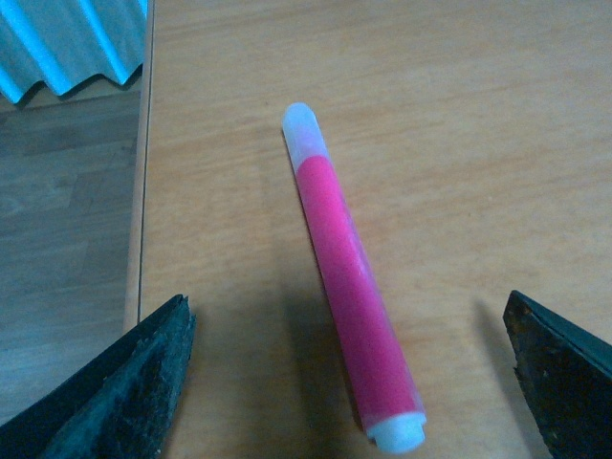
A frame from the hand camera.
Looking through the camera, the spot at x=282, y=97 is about 19.6 cm away.
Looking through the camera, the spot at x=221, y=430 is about 10.2 cm away.
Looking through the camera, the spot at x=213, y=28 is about 25.8 cm away.
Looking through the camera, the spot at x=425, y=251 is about 13.1 cm away.
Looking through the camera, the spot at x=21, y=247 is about 80.8 cm away.
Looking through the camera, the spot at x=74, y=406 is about 6.2 cm away.
